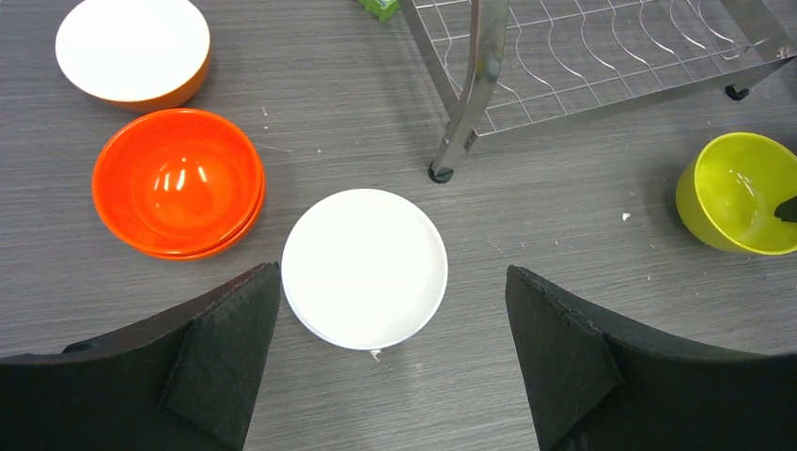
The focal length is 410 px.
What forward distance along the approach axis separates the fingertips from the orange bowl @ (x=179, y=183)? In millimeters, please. 144
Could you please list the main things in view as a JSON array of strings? ["orange bowl", "orange bowl with white top", "round white disc", "yellow-green bowl", "metal wire rack", "small green object", "black gripper fingers"]
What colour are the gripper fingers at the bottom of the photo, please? Black
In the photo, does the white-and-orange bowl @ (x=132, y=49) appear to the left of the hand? yep
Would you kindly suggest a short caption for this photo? Robot gripper above dishes and a metal rack
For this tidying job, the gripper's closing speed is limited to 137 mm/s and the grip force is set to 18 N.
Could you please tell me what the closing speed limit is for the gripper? The gripper's closing speed is limited to 137 mm/s.
